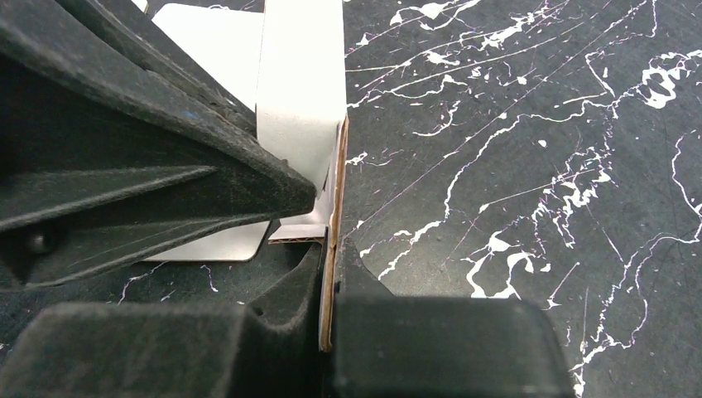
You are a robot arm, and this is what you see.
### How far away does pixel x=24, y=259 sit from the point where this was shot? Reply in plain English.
The range from the camera to pixel x=24, y=259 is 0.086 meters.

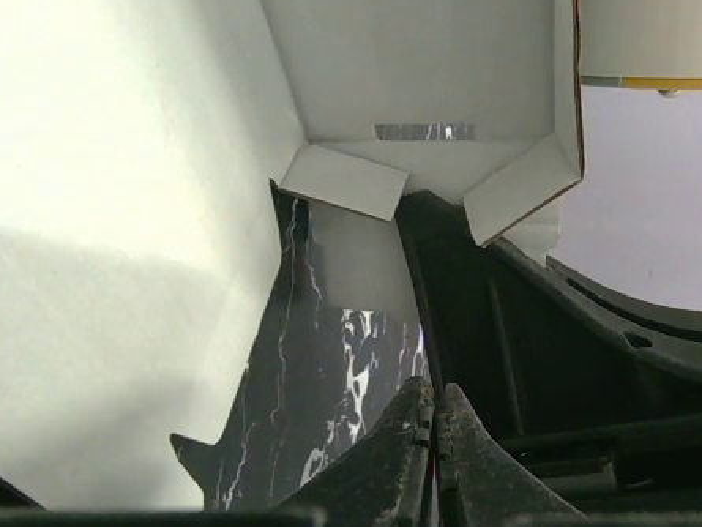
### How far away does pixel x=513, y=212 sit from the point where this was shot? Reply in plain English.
The range from the camera to pixel x=513, y=212 is 0.187 meters.

